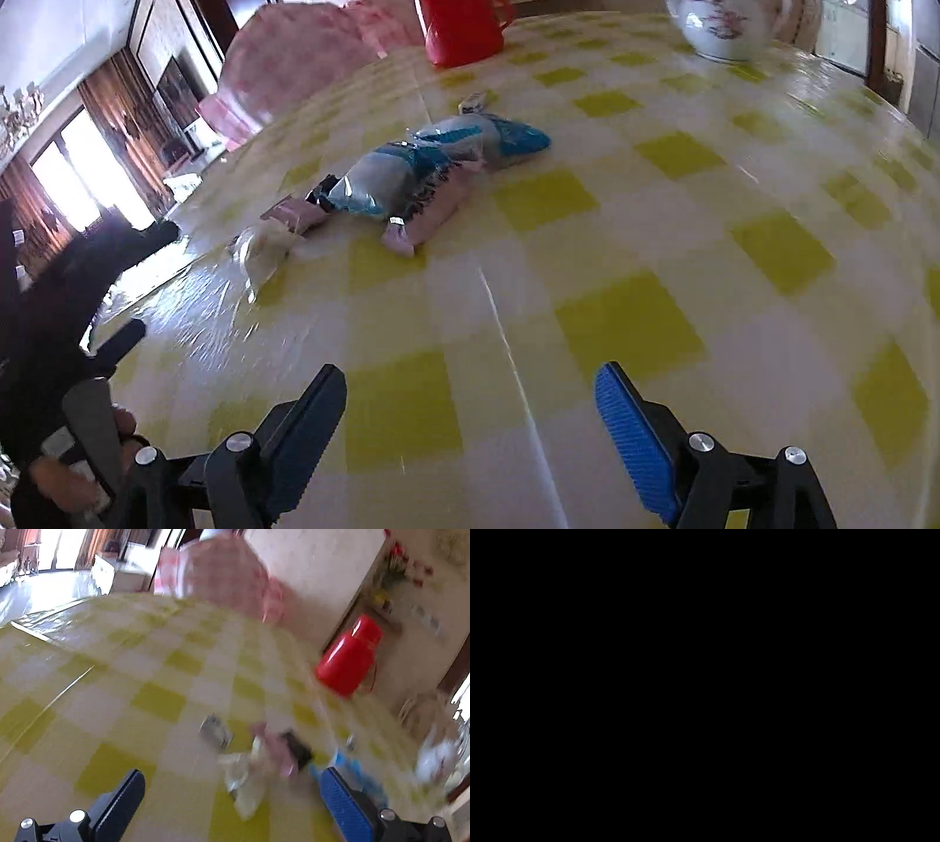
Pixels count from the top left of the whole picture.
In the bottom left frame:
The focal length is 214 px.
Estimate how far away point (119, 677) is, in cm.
23.9
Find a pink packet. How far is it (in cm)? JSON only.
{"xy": [278, 749], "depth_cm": 23.5}
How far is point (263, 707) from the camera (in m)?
0.330
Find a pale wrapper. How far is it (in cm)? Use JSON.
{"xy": [246, 780], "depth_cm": 18.5}
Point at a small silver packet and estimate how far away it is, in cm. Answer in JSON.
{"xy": [215, 728], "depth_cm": 22.7}
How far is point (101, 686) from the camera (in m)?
0.214
